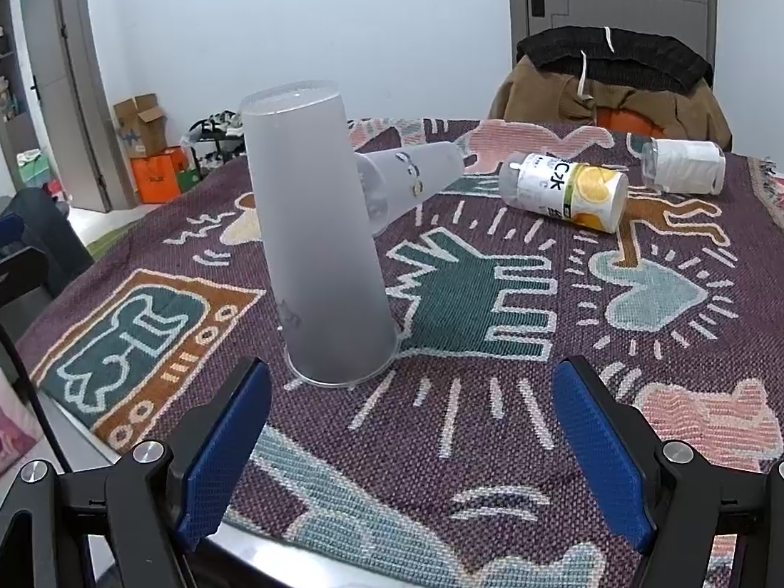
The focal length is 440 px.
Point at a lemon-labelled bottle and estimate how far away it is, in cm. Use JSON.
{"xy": [563, 188], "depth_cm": 41.0}
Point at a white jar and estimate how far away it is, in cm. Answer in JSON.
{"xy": [684, 165], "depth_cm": 44.5}
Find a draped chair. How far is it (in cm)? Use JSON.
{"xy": [612, 75], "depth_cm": 101.5}
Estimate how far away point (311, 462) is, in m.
0.229
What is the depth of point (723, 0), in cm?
120.1
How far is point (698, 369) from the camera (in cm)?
24.8
